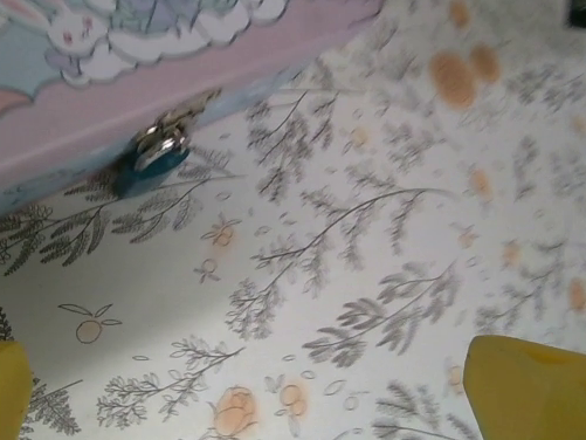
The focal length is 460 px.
hand lateral shift for the small teal metal padlock at pixel (x=154, y=156):
Left: 2.9 centimeters
sideways alignment to the pastel-blue box at pixel (x=2, y=40):
Left: 5.3 centimeters
Hand cam up/down from the gripper's centerline for the small teal metal padlock at pixel (x=154, y=156):
Up
